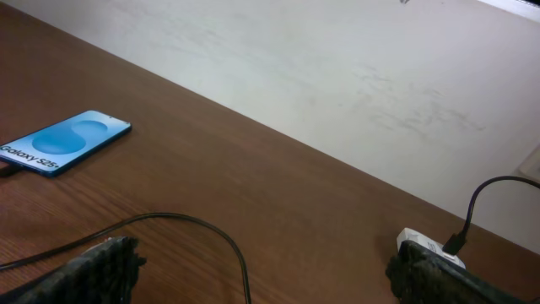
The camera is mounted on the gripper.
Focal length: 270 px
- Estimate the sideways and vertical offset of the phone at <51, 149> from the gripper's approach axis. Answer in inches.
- left: 10.9 inches / down: 2.7 inches
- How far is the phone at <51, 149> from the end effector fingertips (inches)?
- 14.7 inches
